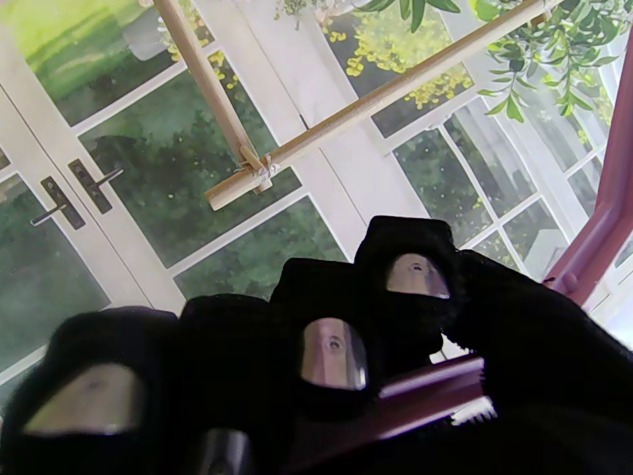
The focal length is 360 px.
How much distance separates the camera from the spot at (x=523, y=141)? 0.571 meters.
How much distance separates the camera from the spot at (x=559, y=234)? 0.577 meters.
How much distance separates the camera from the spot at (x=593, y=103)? 0.600 meters.
